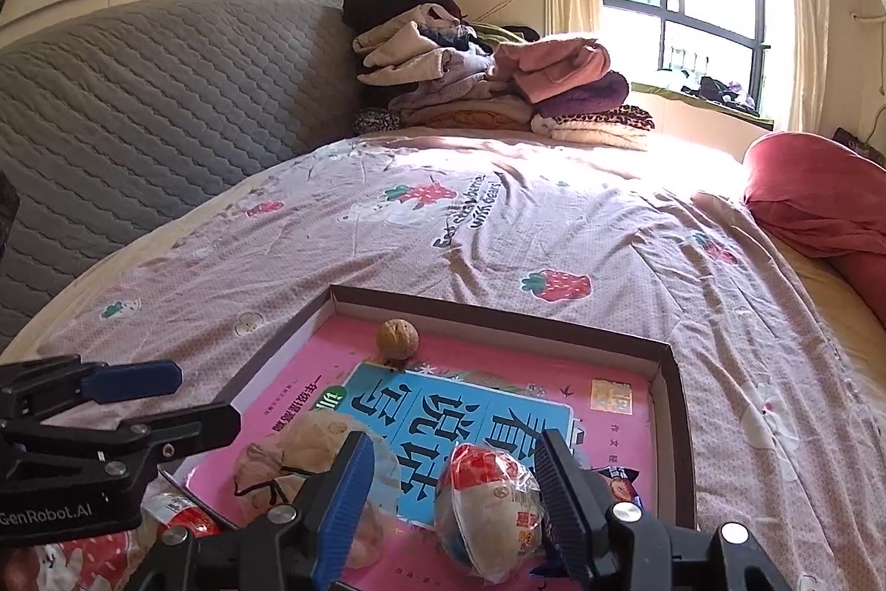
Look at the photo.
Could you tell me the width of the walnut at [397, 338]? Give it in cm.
3.3 cm
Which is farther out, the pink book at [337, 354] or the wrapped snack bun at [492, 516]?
The pink book
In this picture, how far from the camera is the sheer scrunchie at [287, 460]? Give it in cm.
17.8 cm
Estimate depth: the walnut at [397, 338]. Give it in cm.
29.2 cm
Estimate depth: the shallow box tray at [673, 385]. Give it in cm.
24.5 cm
